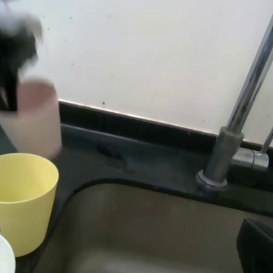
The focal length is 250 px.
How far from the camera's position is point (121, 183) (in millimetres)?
378

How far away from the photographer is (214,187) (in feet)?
1.350

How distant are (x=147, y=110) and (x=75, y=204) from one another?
25.9 cm

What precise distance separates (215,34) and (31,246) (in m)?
0.436

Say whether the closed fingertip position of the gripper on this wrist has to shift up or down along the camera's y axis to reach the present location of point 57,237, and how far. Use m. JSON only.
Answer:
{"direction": "down", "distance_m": 0.078}

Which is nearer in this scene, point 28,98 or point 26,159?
point 26,159

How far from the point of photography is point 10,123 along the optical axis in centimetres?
26.7

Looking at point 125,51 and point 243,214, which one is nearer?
point 243,214

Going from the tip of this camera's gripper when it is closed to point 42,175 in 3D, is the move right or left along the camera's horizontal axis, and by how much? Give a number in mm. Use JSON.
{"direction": "left", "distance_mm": 95}

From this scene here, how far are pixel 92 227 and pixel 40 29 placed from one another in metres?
0.376

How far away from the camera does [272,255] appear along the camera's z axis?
79 millimetres

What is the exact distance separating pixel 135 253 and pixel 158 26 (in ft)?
1.231

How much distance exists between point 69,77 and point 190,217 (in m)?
0.342

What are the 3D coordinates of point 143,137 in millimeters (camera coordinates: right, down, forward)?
(14, 2, 506)

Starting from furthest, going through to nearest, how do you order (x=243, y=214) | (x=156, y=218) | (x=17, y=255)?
(x=243, y=214), (x=156, y=218), (x=17, y=255)

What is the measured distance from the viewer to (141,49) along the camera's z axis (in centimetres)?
46.8

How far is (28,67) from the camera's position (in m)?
0.488

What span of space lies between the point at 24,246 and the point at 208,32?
1.426 feet

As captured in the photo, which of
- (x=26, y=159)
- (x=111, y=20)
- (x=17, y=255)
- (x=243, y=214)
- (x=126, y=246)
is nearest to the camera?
(x=17, y=255)

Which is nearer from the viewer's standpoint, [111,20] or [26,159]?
[26,159]

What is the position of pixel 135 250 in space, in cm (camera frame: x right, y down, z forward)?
(-0.2, 14.6, 31.5)

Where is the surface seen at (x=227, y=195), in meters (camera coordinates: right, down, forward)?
(0.143, 0.093, 0.404)

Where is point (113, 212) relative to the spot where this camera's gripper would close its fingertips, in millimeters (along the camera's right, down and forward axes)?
(-25, 67, 239)

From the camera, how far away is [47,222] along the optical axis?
0.242 m

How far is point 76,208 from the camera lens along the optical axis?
31.8 cm

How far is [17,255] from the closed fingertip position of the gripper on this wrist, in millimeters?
188

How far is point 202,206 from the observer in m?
0.373
